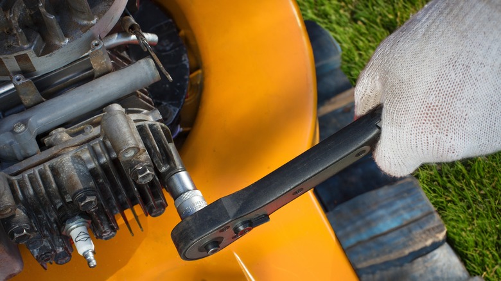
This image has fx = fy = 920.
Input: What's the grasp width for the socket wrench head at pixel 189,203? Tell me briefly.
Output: roughly 2 cm
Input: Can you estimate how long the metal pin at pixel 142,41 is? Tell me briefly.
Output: Roughly 6 cm.
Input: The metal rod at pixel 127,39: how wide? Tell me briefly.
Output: 1 cm or so.
